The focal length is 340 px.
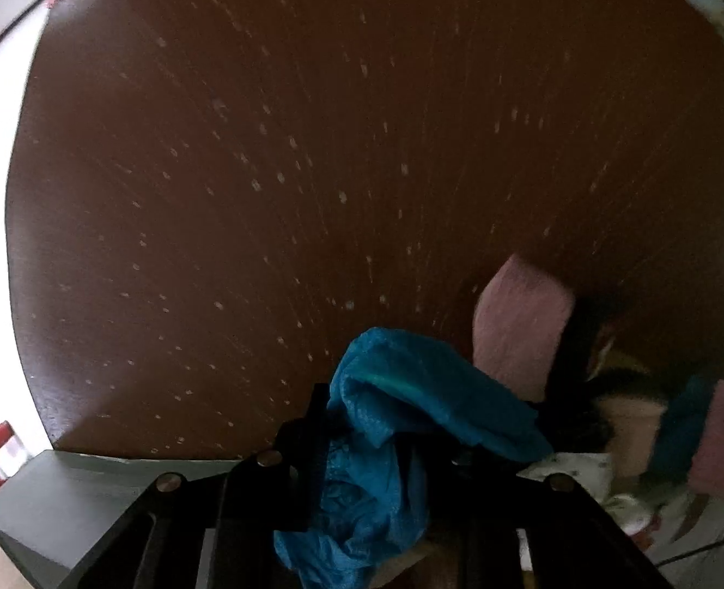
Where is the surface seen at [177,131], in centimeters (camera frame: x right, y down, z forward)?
(-9.5, -8.5, 14.1)

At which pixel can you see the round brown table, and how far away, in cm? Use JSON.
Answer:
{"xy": [318, 156], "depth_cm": 14.7}

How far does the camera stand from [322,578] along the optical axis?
0.288ft

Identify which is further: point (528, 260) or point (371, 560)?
point (528, 260)

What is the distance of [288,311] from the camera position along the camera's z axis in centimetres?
15.6

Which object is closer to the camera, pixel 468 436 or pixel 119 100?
pixel 468 436

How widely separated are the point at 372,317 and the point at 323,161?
0.077 m

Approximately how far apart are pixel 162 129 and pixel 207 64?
4.3 cm

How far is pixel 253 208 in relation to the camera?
0.149 m

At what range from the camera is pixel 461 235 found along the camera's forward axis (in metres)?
0.156

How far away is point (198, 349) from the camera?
0.514 ft

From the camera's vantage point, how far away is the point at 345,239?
153 millimetres

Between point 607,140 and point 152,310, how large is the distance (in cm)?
28.1

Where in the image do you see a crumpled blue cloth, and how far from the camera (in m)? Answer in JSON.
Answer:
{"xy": [427, 391], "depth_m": 0.093}

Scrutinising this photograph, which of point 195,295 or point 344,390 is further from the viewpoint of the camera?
point 195,295

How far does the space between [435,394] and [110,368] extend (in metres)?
0.182

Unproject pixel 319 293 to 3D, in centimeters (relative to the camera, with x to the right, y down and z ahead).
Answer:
(-2.0, -0.1, 15.6)

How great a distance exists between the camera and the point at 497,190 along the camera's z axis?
15.3cm

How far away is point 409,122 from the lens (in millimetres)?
147

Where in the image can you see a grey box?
(73, 500)
